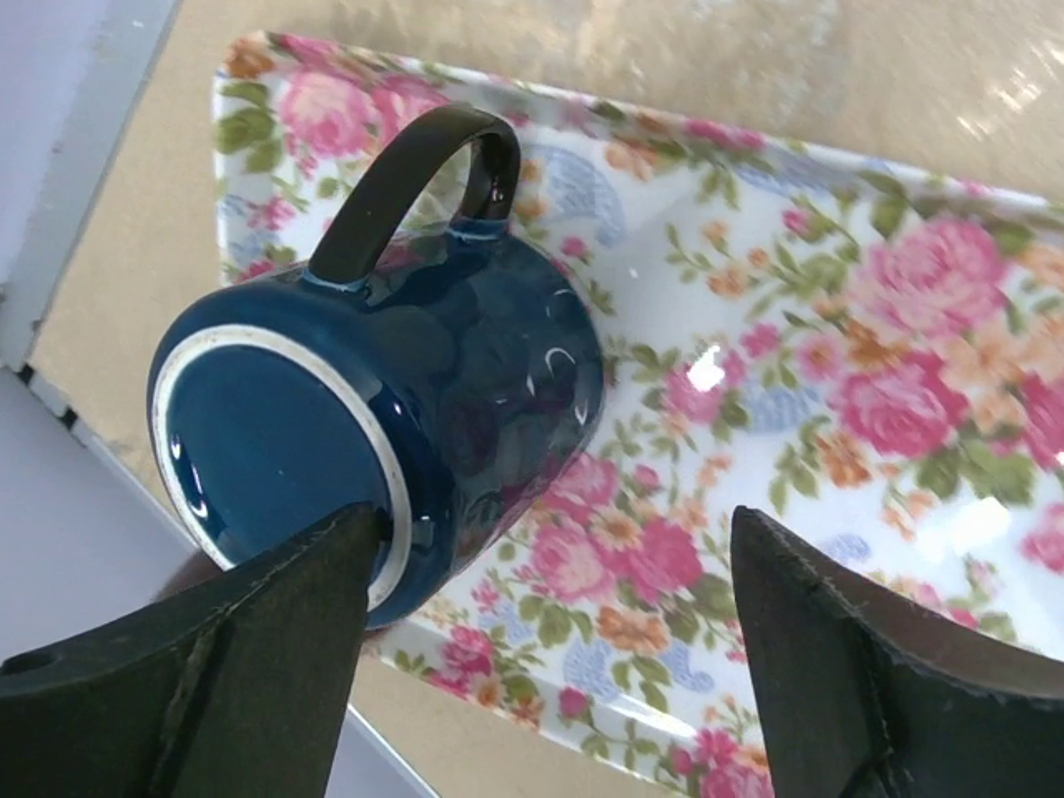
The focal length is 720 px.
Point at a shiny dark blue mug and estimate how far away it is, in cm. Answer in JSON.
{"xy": [426, 384], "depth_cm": 14.4}
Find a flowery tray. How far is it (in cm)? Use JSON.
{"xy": [941, 334], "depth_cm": 17.7}
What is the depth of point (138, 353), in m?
0.285
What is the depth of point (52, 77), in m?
0.264
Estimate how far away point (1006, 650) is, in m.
0.078
